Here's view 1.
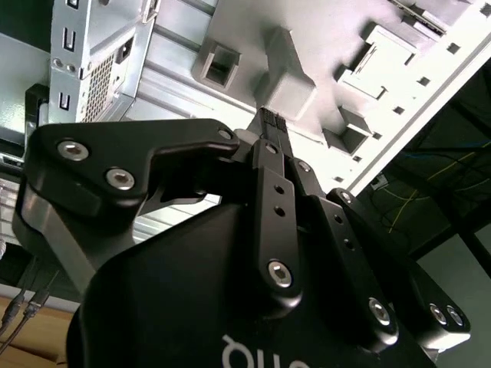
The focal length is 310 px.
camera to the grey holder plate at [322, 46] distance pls 31.4 cm.
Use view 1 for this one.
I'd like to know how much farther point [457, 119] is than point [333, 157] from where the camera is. Roughly 84.3 cm.
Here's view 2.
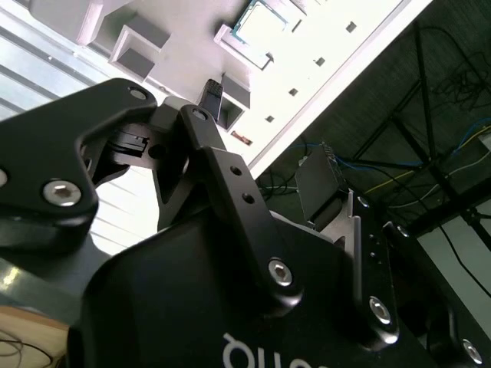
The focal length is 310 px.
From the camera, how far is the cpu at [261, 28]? Maybe 26.5 cm.
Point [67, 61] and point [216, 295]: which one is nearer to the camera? That would be point [216, 295].
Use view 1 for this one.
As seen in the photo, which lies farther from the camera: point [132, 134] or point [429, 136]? Point [429, 136], I'd say.
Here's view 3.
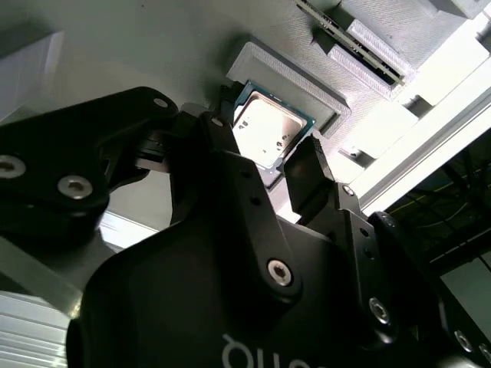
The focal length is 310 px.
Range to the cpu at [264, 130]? I'd estimate 14.4 cm.
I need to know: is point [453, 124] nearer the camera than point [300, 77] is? no
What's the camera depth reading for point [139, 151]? I'd say 10.6 cm.
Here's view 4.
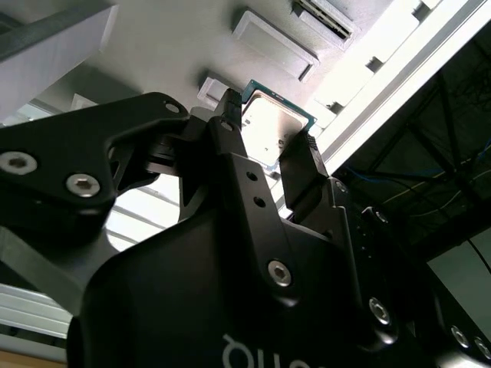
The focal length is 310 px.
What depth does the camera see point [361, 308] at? I'd say 7.2 cm.
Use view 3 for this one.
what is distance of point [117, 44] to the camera 13.2 cm, roughly.
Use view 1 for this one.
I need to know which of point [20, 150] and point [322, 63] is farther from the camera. It would be point [322, 63].
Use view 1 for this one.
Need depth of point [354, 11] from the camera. The depth is 29.3 cm.
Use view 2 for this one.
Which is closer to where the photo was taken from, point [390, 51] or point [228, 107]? I'd say point [228, 107].
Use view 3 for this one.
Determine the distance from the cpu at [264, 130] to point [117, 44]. I'd say 7.5 cm.
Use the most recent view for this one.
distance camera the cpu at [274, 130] It's about 15.5 cm away.
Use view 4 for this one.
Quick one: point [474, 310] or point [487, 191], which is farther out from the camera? Farther: point [487, 191]
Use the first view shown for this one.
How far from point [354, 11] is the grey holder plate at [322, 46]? Roughly 4.2 cm.
